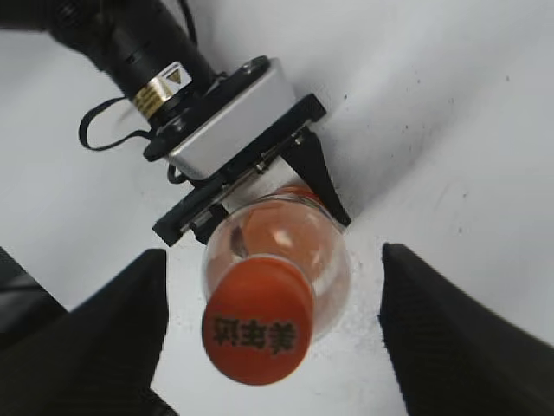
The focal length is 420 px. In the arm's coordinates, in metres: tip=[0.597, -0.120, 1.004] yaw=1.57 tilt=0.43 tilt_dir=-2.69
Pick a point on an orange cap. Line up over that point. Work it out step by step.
Orange cap: pixel (257, 323)
Spot straight below the gripper: (274, 281)
Gap right in the picture ≈ -0.001 m
Gap up in the picture ≈ -0.005 m
Picture right, in the arm's axes = (cos(yaw), sin(yaw)) = (cos(1.57), sin(1.57)) = (0.001, 1.000)
Picture up, in the arm's axes = (-sin(yaw), cos(yaw)) = (-1.000, 0.001)
Move = gap right × picture right + gap up × picture up = -0.001 × (0.001, 1.000) + (-0.005) × (-1.000, 0.001) = (0.005, -0.001) m
Goal = tip + move = (0.597, -0.120) + (0.005, -0.001) = (0.602, -0.121) m
Distance to move = √(0.005² + (-0.001)²) = 0.005 m
Already lined up (within 0.02 m)? 0.005 < 0.02, so yes
